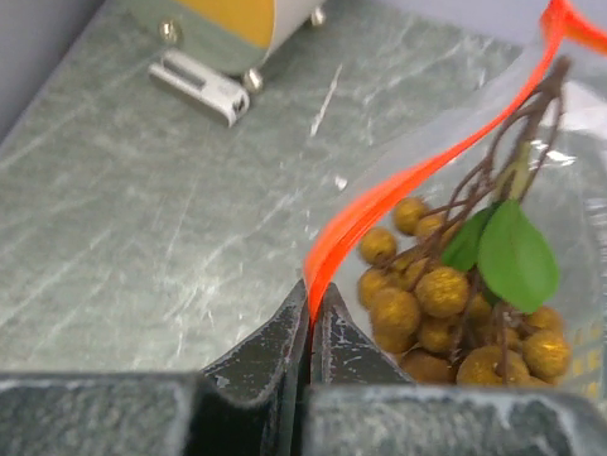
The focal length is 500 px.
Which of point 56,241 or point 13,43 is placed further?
point 13,43

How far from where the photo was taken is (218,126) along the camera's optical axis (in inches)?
20.64

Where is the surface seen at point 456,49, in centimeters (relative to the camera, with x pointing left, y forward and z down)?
(-18.6, 59.2, -21.7)

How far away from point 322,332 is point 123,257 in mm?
392

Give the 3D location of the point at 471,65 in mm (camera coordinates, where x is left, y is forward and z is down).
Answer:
(-202, 583, -196)

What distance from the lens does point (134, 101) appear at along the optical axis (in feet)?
1.750

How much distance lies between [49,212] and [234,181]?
171 millimetres

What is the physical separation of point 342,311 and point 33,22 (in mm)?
561

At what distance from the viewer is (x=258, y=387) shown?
0.247 ft

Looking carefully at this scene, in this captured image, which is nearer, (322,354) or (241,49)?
(322,354)

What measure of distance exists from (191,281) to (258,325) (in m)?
0.073

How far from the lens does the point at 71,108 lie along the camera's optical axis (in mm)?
526

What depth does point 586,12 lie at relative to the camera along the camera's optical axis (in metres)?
0.543

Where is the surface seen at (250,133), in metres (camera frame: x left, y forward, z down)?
(0.055, 0.523, -0.099)

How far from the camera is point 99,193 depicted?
484mm

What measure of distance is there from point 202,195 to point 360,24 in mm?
295

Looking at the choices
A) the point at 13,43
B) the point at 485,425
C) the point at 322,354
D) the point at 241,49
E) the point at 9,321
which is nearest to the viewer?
the point at 485,425

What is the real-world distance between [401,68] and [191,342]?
0.383 m

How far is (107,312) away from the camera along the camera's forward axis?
1.427 feet

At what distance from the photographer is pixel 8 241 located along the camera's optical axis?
1.507ft

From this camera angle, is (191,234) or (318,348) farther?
(191,234)

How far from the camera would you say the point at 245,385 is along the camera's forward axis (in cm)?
7.6

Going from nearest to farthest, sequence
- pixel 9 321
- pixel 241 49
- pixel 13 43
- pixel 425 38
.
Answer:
pixel 9 321 → pixel 241 49 → pixel 13 43 → pixel 425 38
